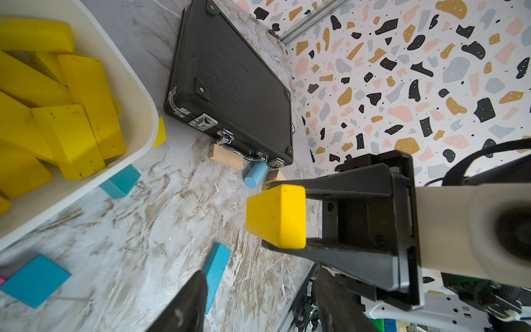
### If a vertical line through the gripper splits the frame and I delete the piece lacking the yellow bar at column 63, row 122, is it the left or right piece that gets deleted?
right

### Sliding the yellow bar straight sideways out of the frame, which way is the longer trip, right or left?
right

